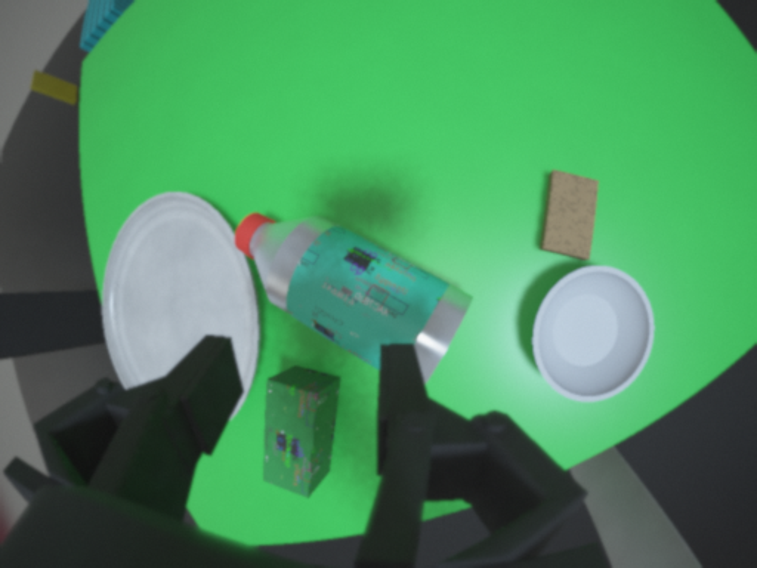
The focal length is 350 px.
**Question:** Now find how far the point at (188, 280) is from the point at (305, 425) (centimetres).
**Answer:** 17.1

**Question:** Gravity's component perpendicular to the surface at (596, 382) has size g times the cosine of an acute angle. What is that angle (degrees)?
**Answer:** 55

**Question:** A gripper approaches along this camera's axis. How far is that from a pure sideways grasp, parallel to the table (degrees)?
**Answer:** 75

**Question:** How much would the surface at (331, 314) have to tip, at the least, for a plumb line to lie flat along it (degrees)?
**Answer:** 71

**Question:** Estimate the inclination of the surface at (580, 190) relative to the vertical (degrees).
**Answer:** 90

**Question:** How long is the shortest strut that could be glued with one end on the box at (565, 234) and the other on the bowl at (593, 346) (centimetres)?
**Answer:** 1.1

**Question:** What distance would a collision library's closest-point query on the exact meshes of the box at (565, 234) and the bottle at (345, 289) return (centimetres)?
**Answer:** 5.6

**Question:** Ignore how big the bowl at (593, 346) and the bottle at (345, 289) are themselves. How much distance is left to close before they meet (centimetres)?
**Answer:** 4.0

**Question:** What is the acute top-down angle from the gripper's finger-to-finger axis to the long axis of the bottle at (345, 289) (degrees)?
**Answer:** 27

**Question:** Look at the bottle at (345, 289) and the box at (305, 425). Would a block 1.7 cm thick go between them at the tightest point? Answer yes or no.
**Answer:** yes

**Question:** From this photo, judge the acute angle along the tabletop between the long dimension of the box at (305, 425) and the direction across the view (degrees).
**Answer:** 82

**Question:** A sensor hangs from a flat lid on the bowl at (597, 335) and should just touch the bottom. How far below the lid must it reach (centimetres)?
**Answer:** 2.1

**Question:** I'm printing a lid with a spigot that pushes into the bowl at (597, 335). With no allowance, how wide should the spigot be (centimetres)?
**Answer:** 7.6

